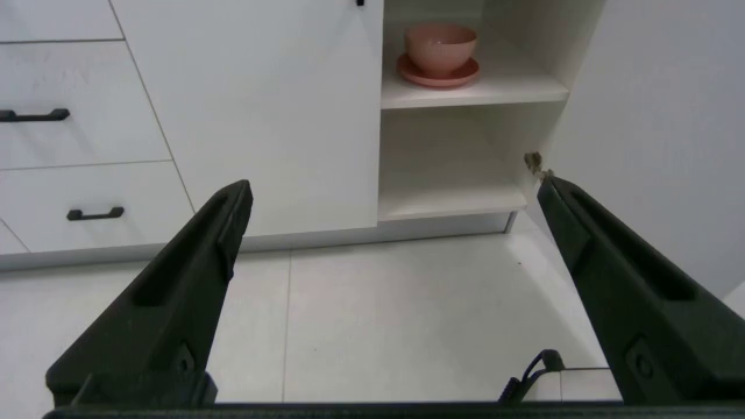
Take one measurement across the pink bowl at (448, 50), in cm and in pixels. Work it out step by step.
True size ≈ 12.9 cm
Edge pixels: (406, 50), (473, 50)
Size in the image = 473 - 406 = 67 px
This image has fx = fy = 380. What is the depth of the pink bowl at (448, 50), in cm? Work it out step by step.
Depth = focal length × true size / size in the image = 380 × 12.9 / 67 = 73.2 cm
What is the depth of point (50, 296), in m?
0.864
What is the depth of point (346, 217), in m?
0.840
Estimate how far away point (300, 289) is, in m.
0.880
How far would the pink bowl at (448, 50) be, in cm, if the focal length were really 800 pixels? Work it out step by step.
Depth = focal length × true size / size in the image = 800 × 12.9 / 67 = 154.0 cm
